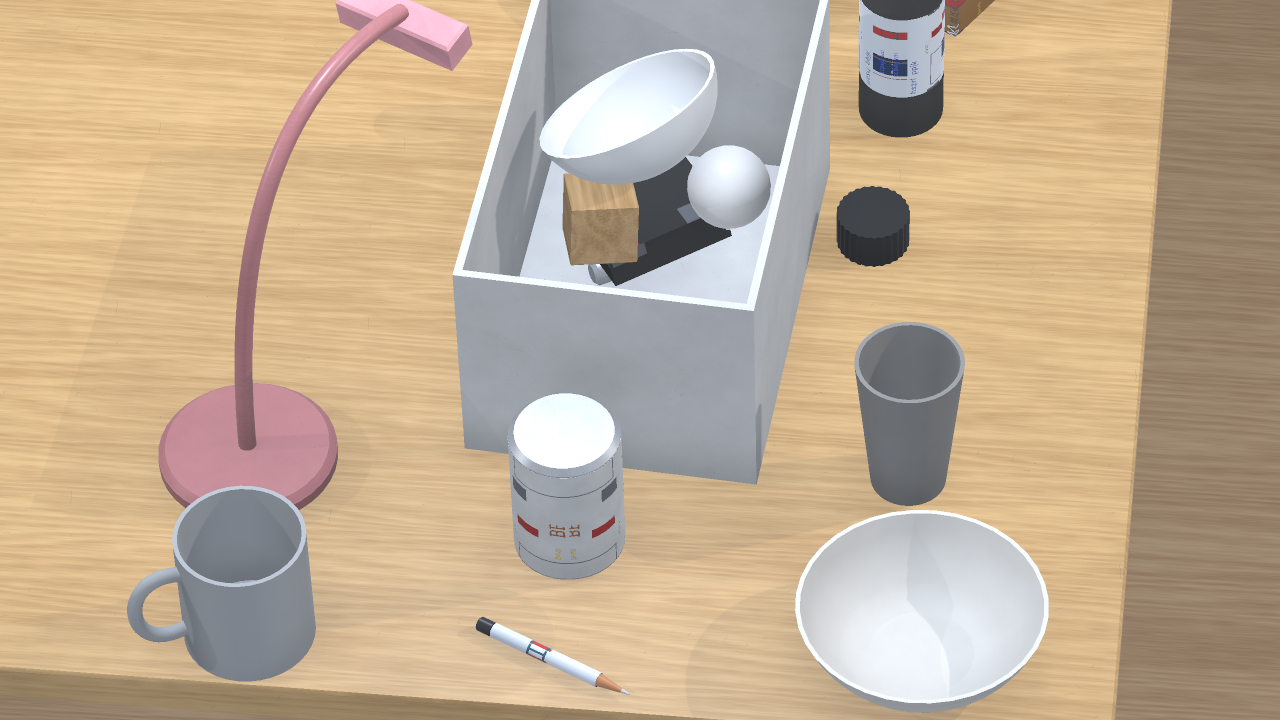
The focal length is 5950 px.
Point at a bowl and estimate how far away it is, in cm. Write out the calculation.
Location: (634, 118)
Edges: (555, 162), (716, 82)
Size in the image = sqrt((716 - 555)^2 + (162 - 82)^2) = 180 px
True size ≈ 12.1 cm
Distance from the camera = focal length * true size / size in the image = 5950 * 12.1 / 180 = 400.0 cm
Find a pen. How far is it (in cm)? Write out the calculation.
Location: (546, 655)
Edges: (477, 622), (629, 694)
Size in the image = sqrt((629 - 477)^2 + (694 - 622)^2) = 168 px
True size ≈ 11.6 cm
Distance from the camera = focal length * true size / size in the image = 5950 * 11.6 / 168 = 410.8 cm
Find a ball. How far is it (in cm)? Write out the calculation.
Location: (729, 187)
Edges: (710, 150), (747, 223)
Size in the image = sqrt((747 - 710)^2 + (223 - 150)^2) = 82 px
True size ≈ 5.5 cm
Distance from the camera = focal length * true size / size in the image = 5950 * 5.5 / 82 = 399.1 cm
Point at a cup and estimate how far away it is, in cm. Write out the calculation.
Location: (909, 408)
Edges: (887, 500), (916, 322)
Size in the image = sqrt((916 - 887)^2 + (500 - 322)^2) = 180 px
True size ≈ 12.5 cm
Distance from the camera = focal length * true size / size in the image = 5950 * 12.5 / 180 = 413.2 cm
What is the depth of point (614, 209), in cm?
400.9
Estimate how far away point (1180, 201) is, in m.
5.375
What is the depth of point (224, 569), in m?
3.921
